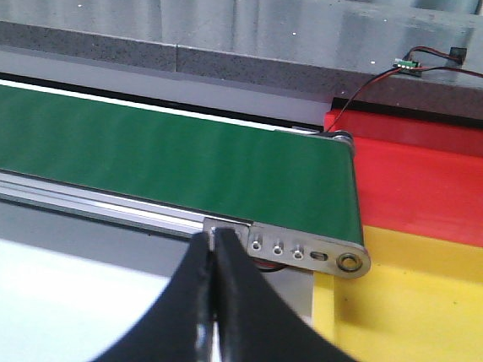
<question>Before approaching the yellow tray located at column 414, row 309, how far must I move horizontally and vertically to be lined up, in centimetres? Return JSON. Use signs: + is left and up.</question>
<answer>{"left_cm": -15.2, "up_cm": -15.6}</answer>
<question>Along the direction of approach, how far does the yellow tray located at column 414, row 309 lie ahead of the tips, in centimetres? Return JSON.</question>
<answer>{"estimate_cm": 16.1}</answer>
